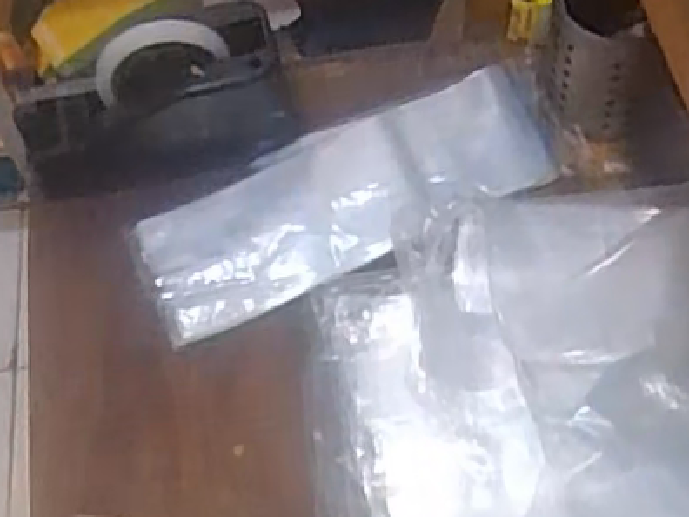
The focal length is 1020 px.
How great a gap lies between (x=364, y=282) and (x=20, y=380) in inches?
38.04

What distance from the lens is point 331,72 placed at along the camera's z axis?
78.5cm

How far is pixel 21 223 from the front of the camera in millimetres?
1598

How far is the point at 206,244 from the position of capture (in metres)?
0.72

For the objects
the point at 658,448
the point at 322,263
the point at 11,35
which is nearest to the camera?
the point at 658,448

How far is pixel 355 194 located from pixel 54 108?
21.9 cm

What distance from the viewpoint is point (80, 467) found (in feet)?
2.20

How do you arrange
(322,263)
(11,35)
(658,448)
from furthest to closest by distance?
(11,35) > (322,263) > (658,448)

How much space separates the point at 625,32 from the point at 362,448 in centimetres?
31.9

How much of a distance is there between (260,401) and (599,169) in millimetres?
295

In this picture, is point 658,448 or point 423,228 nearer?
point 658,448

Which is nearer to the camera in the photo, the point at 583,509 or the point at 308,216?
the point at 583,509

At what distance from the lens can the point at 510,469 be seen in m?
0.61

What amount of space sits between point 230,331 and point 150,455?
96mm

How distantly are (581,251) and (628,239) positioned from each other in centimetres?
3.0

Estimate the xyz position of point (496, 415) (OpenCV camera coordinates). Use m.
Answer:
(0.094, 0.096, 0.633)

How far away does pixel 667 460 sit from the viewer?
1.803 feet

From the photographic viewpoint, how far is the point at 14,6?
4.564ft

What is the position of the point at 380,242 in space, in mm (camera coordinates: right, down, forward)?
(25, -11, 717)

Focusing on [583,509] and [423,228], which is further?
[423,228]

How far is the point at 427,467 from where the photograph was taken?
24.99 inches

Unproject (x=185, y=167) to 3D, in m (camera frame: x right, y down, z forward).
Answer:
(-0.117, -0.067, 0.748)

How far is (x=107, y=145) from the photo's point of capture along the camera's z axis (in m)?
0.73
